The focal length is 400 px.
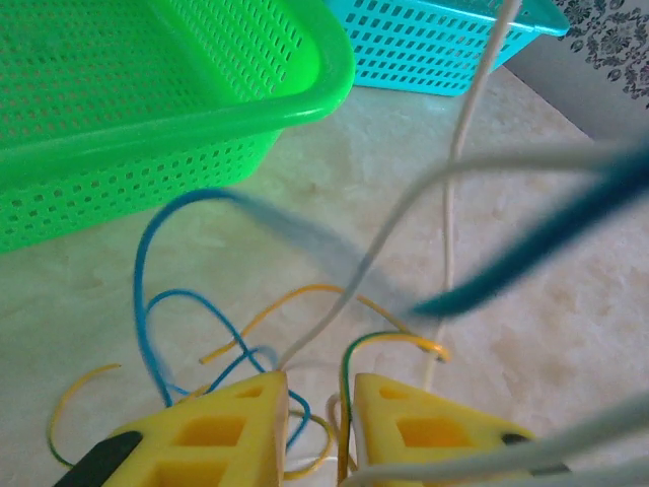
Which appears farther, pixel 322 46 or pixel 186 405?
pixel 322 46

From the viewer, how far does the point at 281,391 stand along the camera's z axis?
8.1cm

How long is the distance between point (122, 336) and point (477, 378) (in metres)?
0.21

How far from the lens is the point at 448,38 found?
32.6 centimetres

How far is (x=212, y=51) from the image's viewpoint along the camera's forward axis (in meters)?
0.30

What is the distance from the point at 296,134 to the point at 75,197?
7.01 inches

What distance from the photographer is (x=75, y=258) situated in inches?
8.19

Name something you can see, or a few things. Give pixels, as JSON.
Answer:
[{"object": "cables", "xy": [477, 289]}]

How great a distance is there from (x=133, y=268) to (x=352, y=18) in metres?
0.23

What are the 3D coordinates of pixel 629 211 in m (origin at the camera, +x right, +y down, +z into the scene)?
(0.332, -0.038, 0.421)

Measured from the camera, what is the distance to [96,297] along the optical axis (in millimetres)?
201

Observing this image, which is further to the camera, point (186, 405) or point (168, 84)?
point (168, 84)

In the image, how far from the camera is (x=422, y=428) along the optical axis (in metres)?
0.07

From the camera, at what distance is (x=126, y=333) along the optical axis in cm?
19.7

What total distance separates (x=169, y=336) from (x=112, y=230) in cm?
7.0

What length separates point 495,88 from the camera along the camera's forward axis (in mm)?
467

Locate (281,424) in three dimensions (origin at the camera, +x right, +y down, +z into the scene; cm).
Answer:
(-0.7, 3.3, 7.3)

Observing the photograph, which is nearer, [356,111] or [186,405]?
[186,405]
